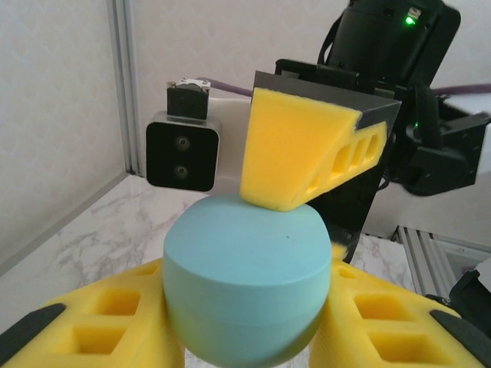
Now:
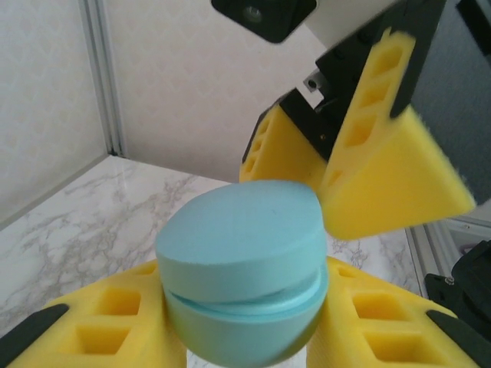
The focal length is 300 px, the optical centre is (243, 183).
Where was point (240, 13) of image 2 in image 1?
moved
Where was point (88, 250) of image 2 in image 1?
[119, 268]
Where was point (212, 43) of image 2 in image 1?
[232, 77]
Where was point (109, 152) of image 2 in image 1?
[127, 170]
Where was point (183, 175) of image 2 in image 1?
[200, 196]
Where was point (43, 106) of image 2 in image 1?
[75, 132]
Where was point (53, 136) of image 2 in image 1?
[81, 158]
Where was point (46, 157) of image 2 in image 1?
[75, 177]
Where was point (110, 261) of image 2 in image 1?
hidden
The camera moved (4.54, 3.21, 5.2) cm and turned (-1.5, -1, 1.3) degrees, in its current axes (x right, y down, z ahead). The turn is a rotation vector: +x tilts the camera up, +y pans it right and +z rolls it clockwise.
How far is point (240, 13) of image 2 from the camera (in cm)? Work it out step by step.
In image 1: it moved, so can't triangulate
Depth by eye ≈ 13.8 cm
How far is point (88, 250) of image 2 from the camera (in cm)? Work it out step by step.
In image 1: (119, 268)
Lens distortion: small
With the camera's turn undone = (119, 268) rotated by (1.5, 1, -1.3) degrees = (128, 262)
Parallax in x = 128 − 88 = 40 px
Pixels from centre = 128 − 243 = -115 px
Depth = (focal length × move right − pixels from centre × move ahead) / parallax = (300 × 4.54 − (-115) × 5.2) / 40 = (1362 − (-598)) / 40 = 1960 / 40 = 49.0 cm
